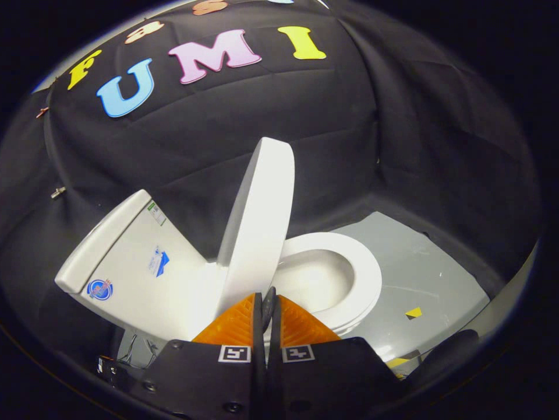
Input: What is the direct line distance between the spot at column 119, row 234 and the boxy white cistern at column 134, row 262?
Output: Around 7.3 centimeters.
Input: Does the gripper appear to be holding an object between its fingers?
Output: No, its orange fingers look closed together with no clear object between them.
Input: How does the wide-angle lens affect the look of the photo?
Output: It gives a rounded, fisheye-like view with dark corners.
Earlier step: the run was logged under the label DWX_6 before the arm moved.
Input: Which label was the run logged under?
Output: DWX_6
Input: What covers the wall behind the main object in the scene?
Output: Black fabric
